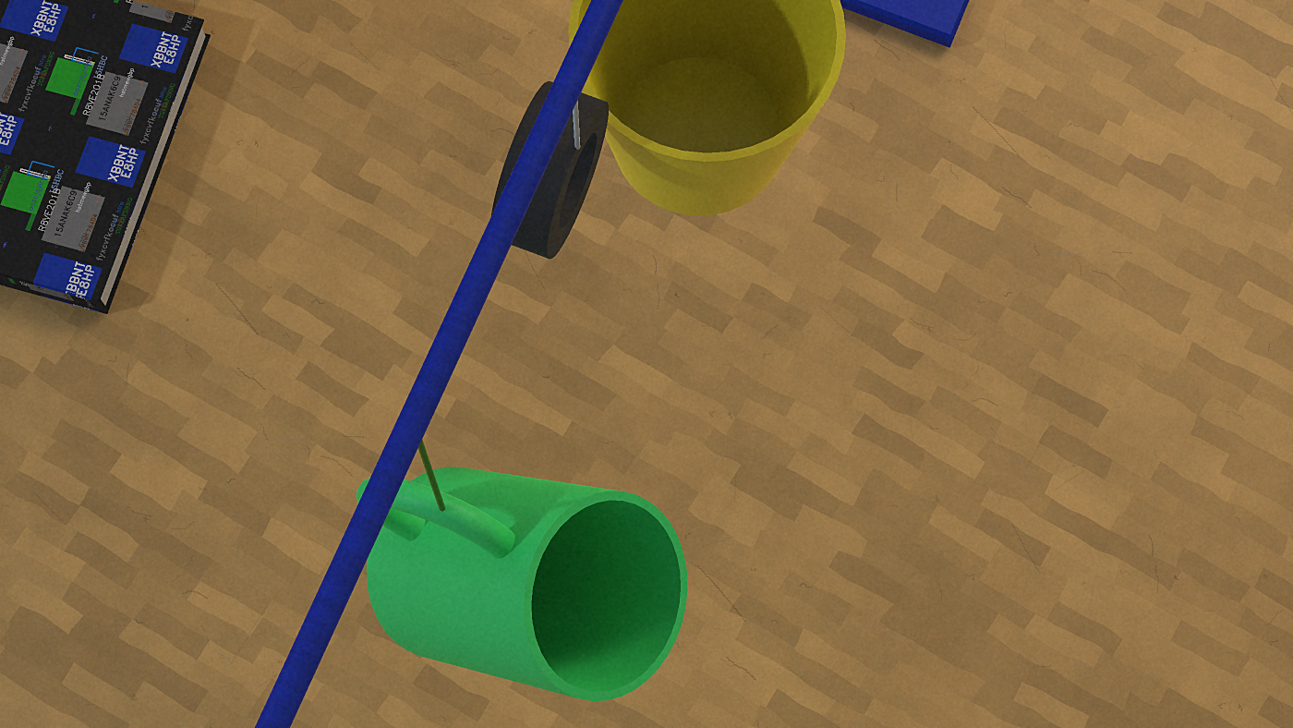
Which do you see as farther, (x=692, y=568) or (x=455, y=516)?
(x=692, y=568)

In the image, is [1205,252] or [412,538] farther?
[1205,252]

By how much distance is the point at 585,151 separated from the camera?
0.707 metres

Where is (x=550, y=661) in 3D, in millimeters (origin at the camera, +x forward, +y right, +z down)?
(748, -32, 101)

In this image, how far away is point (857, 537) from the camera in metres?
1.050

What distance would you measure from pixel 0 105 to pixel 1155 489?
0.594m

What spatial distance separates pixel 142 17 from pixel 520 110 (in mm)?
194

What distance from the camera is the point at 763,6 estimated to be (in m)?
0.770

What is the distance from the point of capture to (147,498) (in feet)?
3.454

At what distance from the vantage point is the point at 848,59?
1.123m

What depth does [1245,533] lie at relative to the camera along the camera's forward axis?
1.052 m

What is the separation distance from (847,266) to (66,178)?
1.265ft

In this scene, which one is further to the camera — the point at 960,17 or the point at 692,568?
the point at 960,17

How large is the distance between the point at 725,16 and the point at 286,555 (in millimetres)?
391

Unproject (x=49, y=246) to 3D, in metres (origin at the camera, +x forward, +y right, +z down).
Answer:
(1.070, -0.289, -0.057)

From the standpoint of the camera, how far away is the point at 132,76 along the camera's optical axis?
109.7 cm

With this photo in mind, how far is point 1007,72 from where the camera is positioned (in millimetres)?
1122
